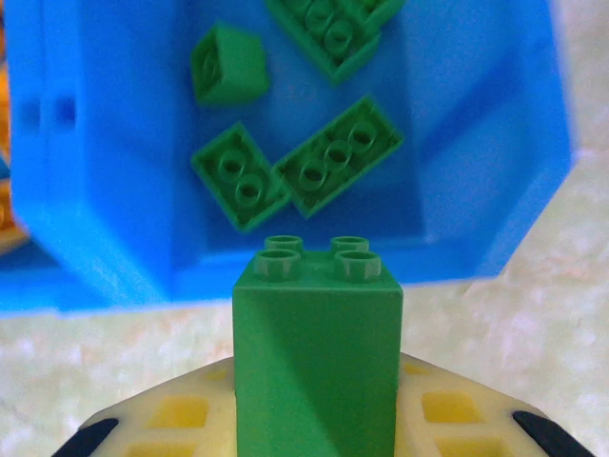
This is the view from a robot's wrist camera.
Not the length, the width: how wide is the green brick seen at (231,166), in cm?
3.2 cm
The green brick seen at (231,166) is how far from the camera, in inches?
7.8 in
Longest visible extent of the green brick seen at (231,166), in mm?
50 mm
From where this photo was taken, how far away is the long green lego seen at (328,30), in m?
0.199 m
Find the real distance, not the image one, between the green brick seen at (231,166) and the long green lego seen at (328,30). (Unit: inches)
3.6 in
